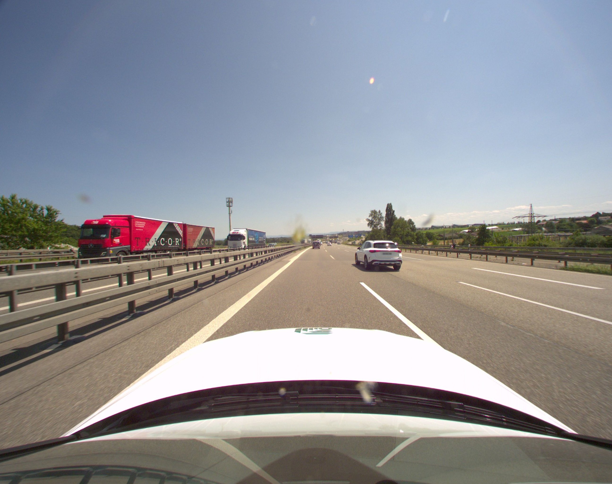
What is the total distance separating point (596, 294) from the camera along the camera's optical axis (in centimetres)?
660

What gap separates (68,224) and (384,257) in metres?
46.4

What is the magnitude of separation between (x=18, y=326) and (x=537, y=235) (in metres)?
49.2

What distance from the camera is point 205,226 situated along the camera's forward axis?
110 ft

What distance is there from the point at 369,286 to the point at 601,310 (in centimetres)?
522

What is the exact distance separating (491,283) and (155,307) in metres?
10.7

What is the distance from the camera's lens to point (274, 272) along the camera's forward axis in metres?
11.6

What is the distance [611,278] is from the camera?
9.55 m

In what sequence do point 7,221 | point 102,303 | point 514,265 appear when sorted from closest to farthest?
point 102,303, point 514,265, point 7,221

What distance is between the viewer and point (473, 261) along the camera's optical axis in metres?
18.1

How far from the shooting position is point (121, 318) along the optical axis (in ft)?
15.5

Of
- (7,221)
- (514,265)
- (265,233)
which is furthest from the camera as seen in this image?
(265,233)

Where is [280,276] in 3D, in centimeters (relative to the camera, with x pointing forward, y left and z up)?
(1044, 138, -159)

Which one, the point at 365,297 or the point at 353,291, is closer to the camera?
the point at 365,297

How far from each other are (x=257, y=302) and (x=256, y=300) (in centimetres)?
12

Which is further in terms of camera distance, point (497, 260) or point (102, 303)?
point (497, 260)

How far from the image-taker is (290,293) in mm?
6858

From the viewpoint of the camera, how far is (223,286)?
8140 mm

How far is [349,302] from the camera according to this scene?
225 inches

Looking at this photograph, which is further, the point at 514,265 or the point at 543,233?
the point at 543,233

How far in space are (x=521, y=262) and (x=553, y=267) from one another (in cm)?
372

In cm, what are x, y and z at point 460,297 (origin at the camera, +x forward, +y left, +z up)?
(617, -405, -150)

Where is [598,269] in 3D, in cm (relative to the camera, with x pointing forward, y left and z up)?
(1126, -1418, -139)
